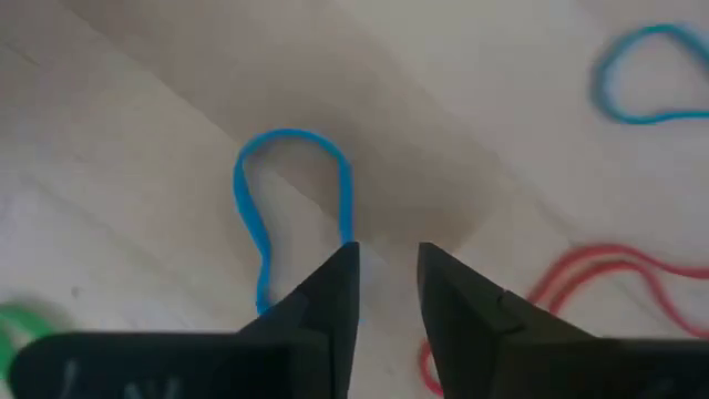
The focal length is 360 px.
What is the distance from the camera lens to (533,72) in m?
0.10

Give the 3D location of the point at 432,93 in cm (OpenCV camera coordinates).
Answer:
(2.3, -3.0, 10.4)

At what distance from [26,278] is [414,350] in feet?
0.43

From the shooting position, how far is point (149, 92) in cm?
9.9

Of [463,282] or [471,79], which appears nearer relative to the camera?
[463,282]

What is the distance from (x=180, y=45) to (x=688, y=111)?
151 millimetres

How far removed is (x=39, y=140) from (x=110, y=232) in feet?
0.10

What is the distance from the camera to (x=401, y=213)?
0.11 metres

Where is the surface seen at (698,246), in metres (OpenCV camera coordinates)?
(0.120, 0.017, 0.124)

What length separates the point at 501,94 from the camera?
0.345 ft

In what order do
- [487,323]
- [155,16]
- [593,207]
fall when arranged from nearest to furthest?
1. [487,323]
2. [155,16]
3. [593,207]

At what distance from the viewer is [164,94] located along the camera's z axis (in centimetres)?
9.9

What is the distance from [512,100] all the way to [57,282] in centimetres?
15.2

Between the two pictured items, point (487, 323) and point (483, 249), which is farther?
point (483, 249)

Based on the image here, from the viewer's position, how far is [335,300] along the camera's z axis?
6.7cm

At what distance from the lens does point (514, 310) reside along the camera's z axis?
6.3cm

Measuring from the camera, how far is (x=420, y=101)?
0.10 meters
